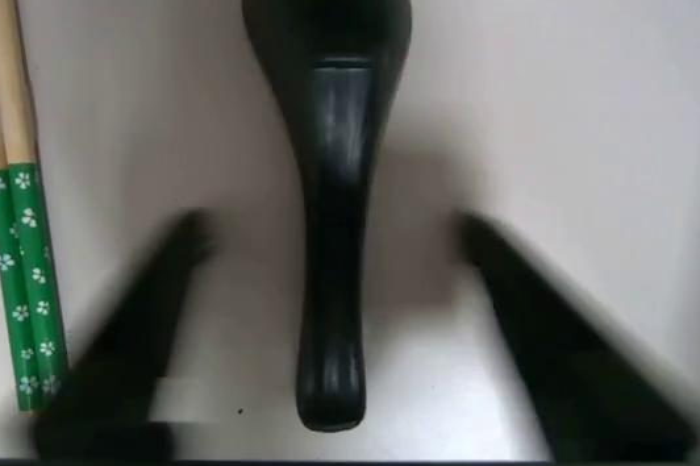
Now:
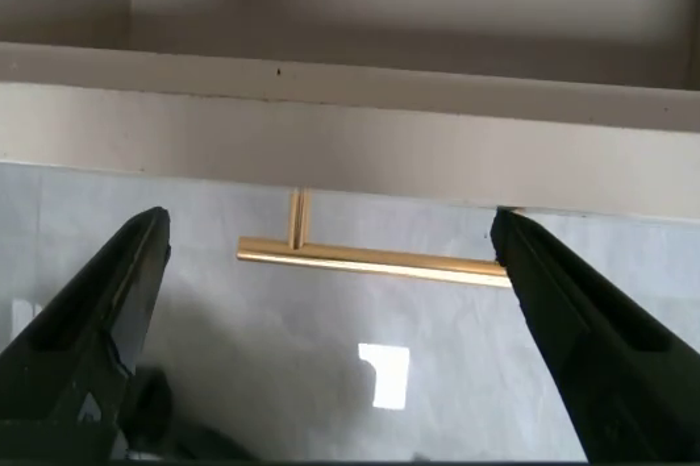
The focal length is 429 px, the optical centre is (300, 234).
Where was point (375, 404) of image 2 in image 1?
out of view
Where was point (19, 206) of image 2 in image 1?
out of view
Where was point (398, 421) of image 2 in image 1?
out of view
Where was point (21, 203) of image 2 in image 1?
out of view
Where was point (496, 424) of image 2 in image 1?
out of view
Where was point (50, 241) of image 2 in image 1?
out of view
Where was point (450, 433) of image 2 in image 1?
out of view
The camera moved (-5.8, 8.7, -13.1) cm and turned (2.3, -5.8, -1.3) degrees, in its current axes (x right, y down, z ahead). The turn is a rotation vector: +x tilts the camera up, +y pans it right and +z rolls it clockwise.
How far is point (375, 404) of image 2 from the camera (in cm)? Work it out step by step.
Match in image 1: out of view, so can't triangulate
Depth by eye ≈ 66.1 cm
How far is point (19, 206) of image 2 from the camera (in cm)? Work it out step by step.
Match in image 1: out of view, so can't triangulate
Depth by eye ≈ 68.8 cm
